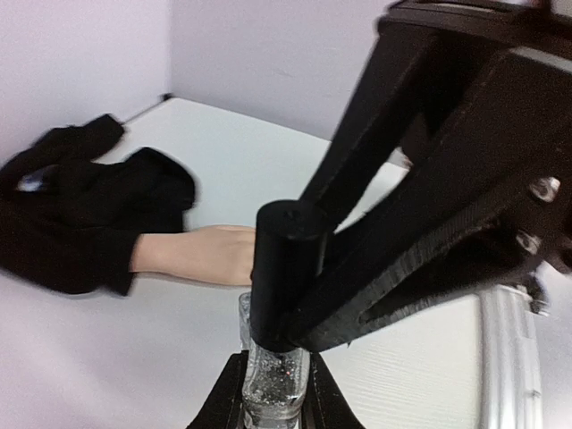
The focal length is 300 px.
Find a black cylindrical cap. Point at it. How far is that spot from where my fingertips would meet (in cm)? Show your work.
Where the fingertips would meet: at (279, 363), depth ≈ 9.4 cm
Black cylindrical cap: at (290, 227), depth ≈ 5.8 cm
Ahead = object depth - fingertip depth = 5.8 - 9.4 = -3.6 cm
Right of the fingertips ≈ 0.2 cm
Down from the fingertips ≈ -4.8 cm
Distance = √(ahead² + right² + down²) = √((-3.6)² + 0.2² + (-4.8)²) = 6.0 cm
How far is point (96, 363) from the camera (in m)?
0.235
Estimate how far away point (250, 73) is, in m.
0.629
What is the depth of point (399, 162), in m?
0.552
